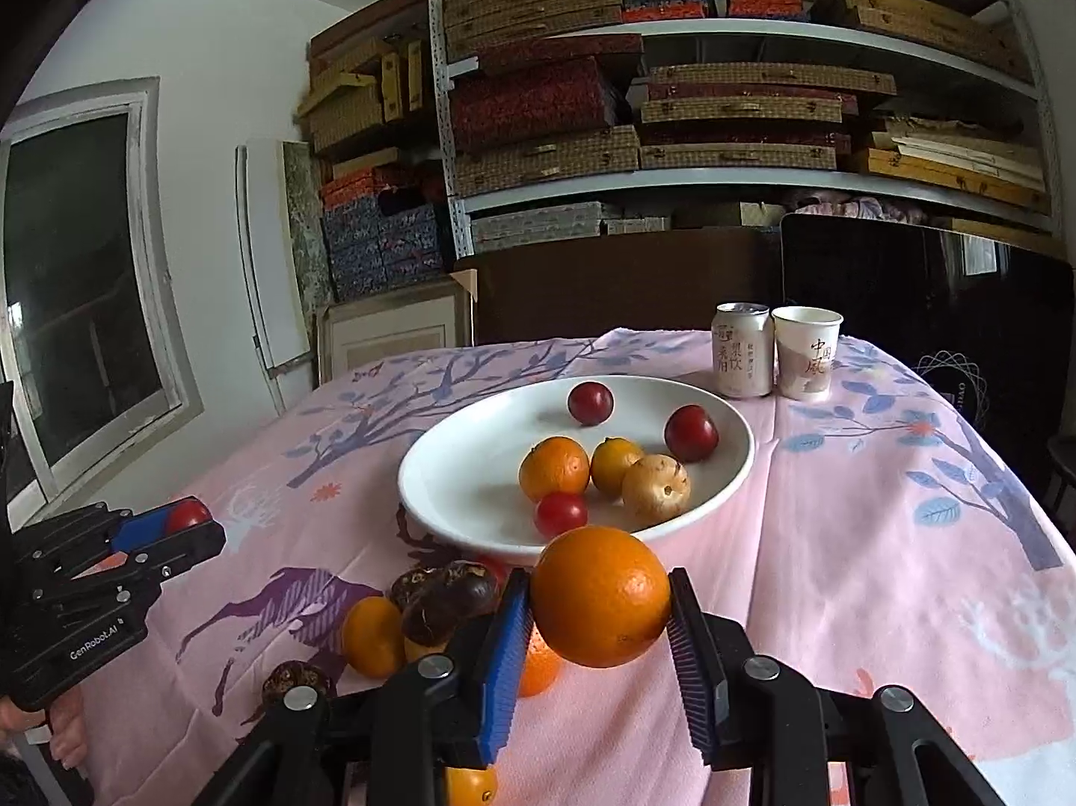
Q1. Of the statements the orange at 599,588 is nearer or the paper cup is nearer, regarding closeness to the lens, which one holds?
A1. the orange is nearer

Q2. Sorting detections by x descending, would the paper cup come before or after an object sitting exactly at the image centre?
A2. before

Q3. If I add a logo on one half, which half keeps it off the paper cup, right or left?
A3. left

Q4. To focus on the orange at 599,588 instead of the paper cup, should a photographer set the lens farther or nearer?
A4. nearer

